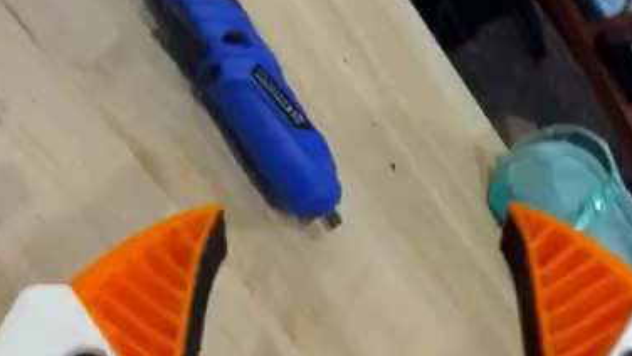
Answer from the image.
Query: Taking depth into account, what's the distance between the spot at x=355, y=29 and the spot at x=101, y=145?
Result: 11.3 centimeters.
Query: How much is the distance from the blue pen-shaped electric screwdriver at x=224, y=57 to the pale wooden tabletop at x=4, y=167?
Result: 6.9 centimeters.
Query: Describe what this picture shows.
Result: A gripper with two orange ridged fingers is held over a pale wooden tabletop where a blue handheld tool lies, with a teal see-through object near the table's edge.
Query: If I'm looking through this camera, how far away is the blue pen-shaped electric screwdriver at x=224, y=57?
Result: 19.3 centimeters.
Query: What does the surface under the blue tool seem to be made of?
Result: Light-coloured wood
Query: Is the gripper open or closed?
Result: The gripper is open, with its two fingers spread apart.
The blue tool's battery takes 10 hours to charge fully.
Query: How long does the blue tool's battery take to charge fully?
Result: It takes 10 hours to charge fully.
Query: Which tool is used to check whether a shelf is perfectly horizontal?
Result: A spirit level
